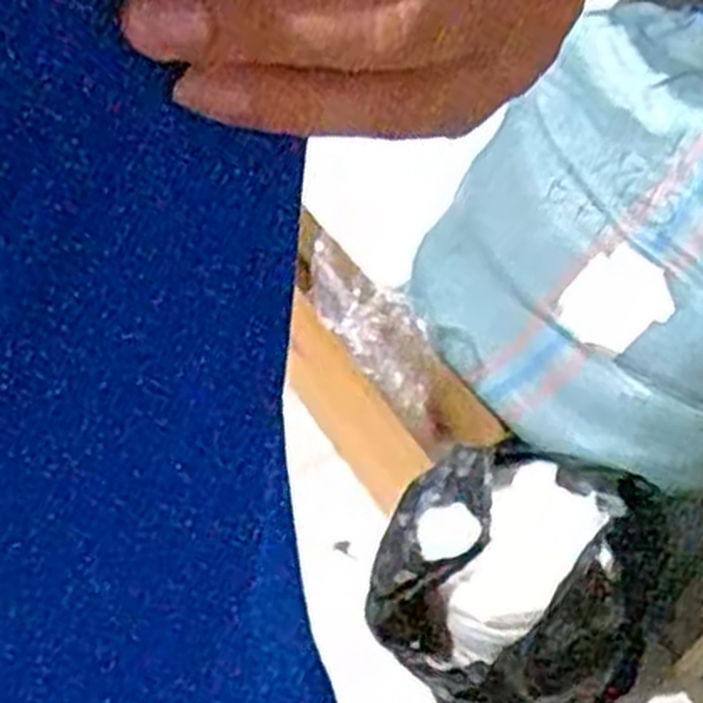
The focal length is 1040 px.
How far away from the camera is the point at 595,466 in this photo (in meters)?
1.252

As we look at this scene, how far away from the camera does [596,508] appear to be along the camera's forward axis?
1194mm

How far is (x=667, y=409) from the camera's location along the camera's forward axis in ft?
3.828

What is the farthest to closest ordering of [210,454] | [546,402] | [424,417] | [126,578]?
[424,417], [546,402], [126,578], [210,454]

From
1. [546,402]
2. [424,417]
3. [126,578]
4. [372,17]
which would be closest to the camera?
[372,17]

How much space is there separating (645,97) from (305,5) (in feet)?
3.280

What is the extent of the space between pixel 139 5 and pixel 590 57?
3.544ft

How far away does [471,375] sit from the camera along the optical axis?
138.3 cm

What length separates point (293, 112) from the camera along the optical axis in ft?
0.736

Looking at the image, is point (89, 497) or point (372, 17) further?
point (89, 497)

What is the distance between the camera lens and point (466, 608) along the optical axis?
3.785 ft

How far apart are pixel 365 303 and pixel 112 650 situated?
105.0 cm

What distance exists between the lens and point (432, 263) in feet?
4.729

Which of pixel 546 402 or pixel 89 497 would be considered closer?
pixel 89 497

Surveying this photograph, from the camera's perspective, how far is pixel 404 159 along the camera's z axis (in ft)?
4.821

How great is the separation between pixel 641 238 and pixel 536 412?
0.292 metres

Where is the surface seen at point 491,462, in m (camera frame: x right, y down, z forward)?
(0.167, 0.133, 1.232)

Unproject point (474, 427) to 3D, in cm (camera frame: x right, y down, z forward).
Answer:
(16.7, 10.4, 140.4)

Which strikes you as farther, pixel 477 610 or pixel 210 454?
pixel 477 610

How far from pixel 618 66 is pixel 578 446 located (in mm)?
453

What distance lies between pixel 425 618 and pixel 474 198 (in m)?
0.549

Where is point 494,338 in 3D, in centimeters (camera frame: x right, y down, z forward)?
(18.6, -1.6, 134.4)

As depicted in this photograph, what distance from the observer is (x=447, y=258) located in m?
1.419
